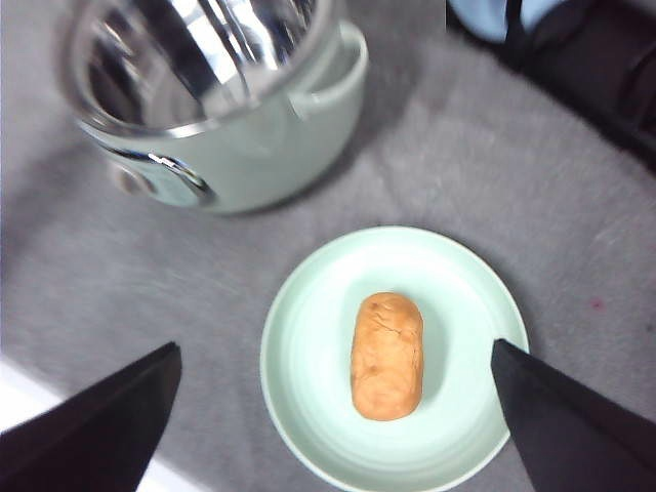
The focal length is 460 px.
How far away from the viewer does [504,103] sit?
17.19 inches

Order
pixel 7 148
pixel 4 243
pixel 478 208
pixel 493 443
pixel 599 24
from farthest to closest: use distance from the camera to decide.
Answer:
pixel 7 148 > pixel 4 243 > pixel 599 24 > pixel 478 208 > pixel 493 443

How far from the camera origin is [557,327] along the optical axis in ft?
1.154

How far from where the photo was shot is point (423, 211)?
41.2 centimetres

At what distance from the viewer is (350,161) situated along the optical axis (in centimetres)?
44.9

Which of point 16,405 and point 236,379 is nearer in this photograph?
point 236,379

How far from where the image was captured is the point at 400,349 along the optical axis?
0.317 meters

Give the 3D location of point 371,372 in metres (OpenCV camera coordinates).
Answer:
(0.023, 0.087, 0.315)

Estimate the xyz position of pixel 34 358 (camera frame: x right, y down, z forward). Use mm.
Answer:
(-287, 108, 442)

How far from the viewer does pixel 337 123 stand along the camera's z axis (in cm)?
37.9

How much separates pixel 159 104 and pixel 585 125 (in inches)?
15.21

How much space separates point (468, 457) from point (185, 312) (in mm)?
266

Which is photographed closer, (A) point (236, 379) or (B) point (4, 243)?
(A) point (236, 379)

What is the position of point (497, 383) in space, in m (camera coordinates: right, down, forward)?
(0.042, 0.036, 0.122)

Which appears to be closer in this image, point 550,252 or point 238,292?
point 550,252

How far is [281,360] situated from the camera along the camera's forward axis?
0.372 meters

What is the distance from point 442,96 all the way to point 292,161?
0.177 metres

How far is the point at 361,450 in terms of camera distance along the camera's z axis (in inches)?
13.34

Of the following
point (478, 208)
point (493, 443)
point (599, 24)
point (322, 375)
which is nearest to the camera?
point (493, 443)

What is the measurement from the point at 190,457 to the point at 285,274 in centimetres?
16.7

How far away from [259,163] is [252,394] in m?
0.188

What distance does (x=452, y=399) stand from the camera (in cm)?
34.1

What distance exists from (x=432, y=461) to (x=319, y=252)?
0.585 ft
